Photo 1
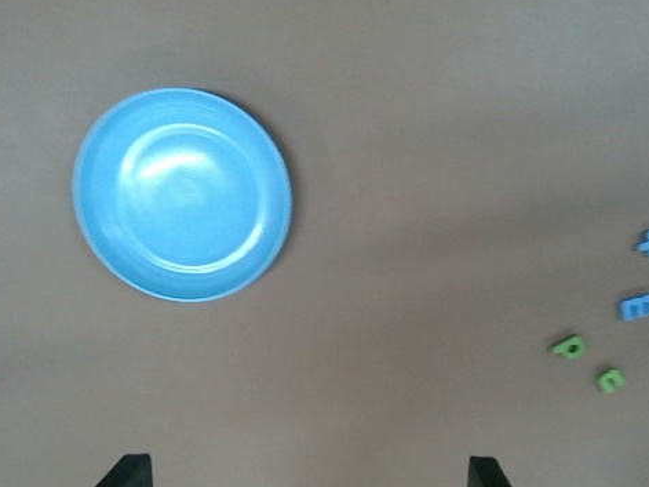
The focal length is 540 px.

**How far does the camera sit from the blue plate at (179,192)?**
About 527 millimetres

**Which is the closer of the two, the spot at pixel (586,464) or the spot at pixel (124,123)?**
The spot at pixel (124,123)

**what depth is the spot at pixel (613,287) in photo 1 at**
About 561 millimetres

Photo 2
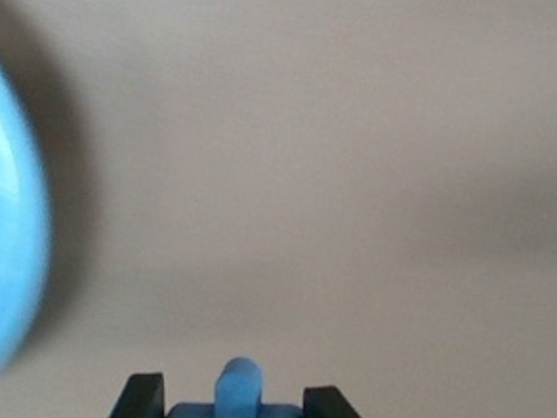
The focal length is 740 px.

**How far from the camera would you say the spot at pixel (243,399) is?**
About 151 millimetres

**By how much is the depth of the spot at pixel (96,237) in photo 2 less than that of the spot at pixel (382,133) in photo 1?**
224 millimetres

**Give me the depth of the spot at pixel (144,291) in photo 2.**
About 303 millimetres

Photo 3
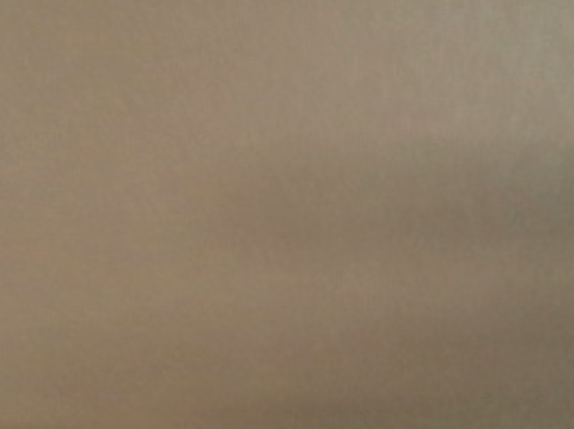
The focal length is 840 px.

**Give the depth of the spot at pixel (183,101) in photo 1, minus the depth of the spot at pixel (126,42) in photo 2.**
228 millimetres

